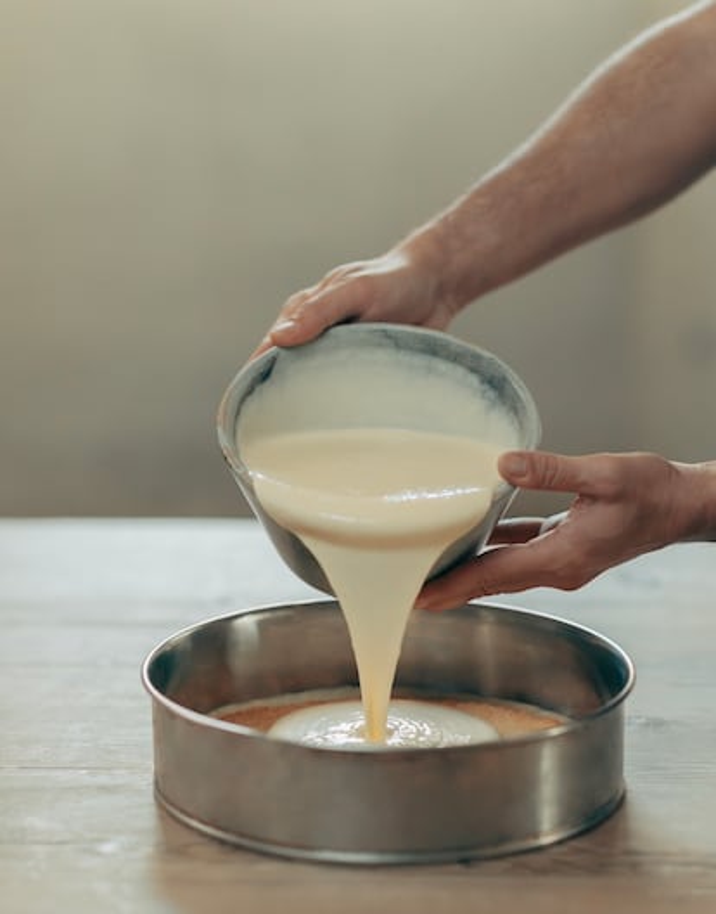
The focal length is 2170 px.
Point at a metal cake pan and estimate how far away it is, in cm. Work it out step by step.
Position in the image: (388, 781)
Edges: (156, 736), (620, 740)
Span in the image = √((620 - 156)² + (740 - 736)²) = 464 px
Physical span ≈ 25.0 cm
Depth = focal length × physical span / span in the image = 2170 × 25.0 / 464 = 116.9 cm
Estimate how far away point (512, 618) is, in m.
1.395
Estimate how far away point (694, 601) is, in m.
1.629
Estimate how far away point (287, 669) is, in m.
1.426
